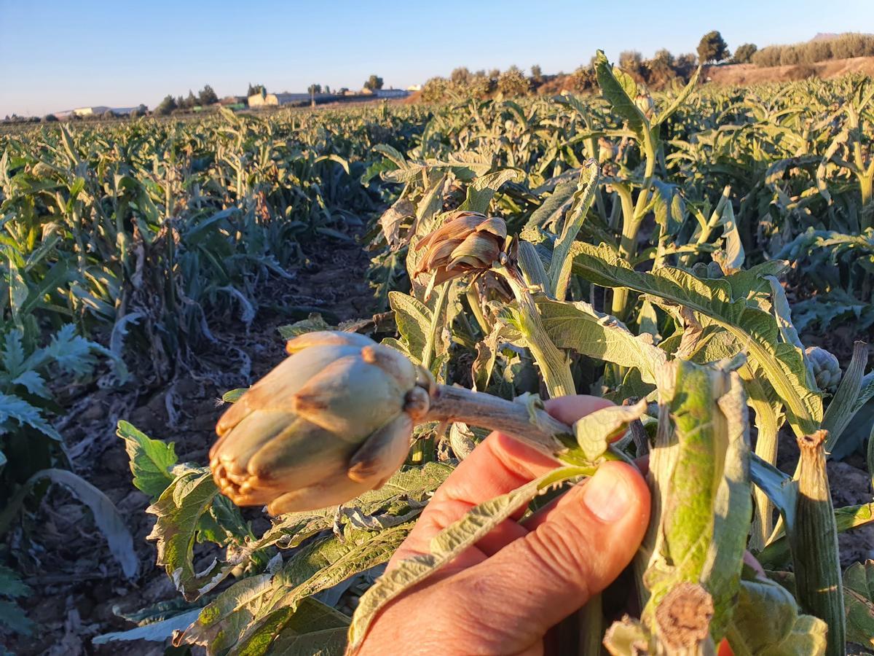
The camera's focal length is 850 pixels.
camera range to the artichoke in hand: 31.3 centimeters.
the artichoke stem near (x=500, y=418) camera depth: 34.0 centimeters.
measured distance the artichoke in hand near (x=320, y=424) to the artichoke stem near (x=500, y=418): 7.3 centimeters.
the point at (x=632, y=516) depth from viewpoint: 35.4 centimeters.
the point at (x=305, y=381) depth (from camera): 31.7 centimeters.
